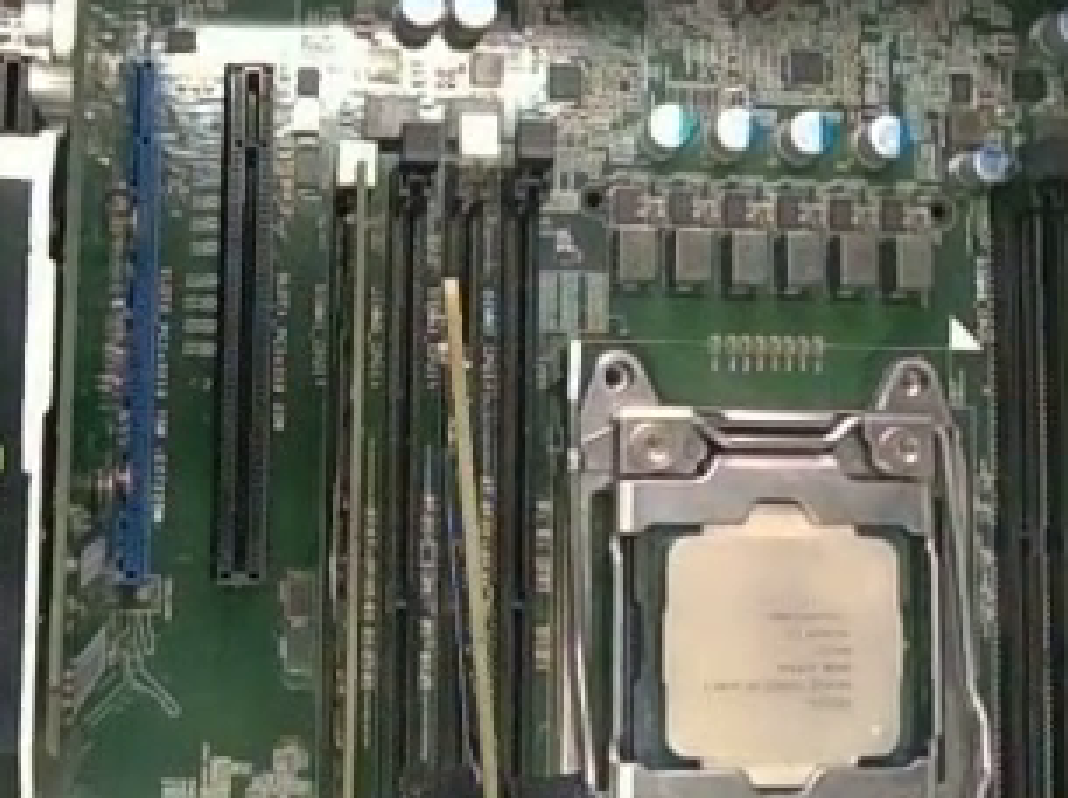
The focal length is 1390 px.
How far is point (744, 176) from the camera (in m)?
0.26
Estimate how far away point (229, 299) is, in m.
0.24
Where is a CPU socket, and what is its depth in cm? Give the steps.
Location: (761, 638)
Edges: (564, 629), (970, 644)
Span in pixels = √((970 - 564)² + (644 - 629)²) = 406 px
Real span ≈ 7.5 cm
Depth = focal length × real span / span in pixels = 1390 × 7.5 / 406 = 25.7 cm
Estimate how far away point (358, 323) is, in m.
0.24
